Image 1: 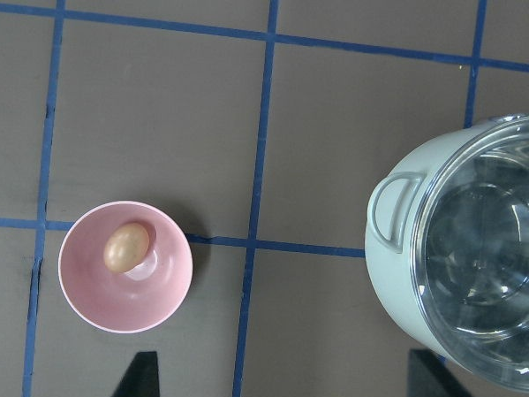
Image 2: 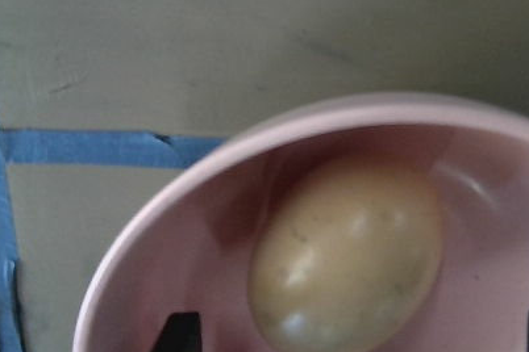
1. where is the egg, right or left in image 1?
left
